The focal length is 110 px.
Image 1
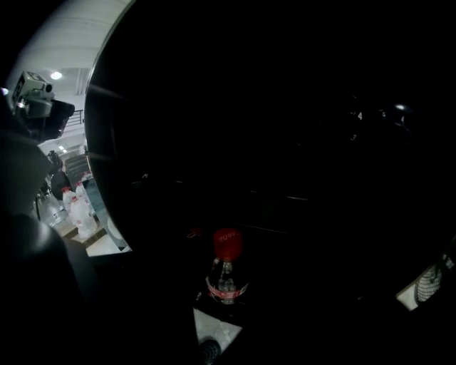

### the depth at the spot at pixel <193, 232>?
16.6 cm

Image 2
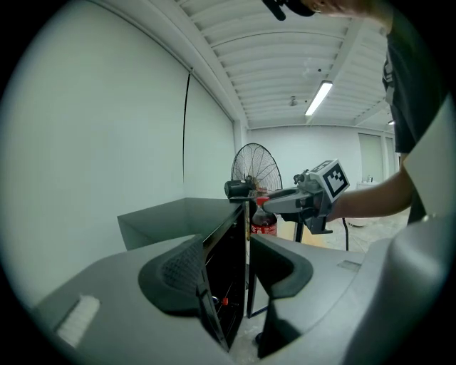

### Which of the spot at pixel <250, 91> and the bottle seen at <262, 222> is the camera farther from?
the spot at pixel <250, 91>

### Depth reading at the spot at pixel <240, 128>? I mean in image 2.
255.2 cm

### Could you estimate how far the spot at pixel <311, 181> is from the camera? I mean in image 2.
20.4 cm

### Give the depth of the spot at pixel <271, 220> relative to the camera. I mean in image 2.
22.4 cm

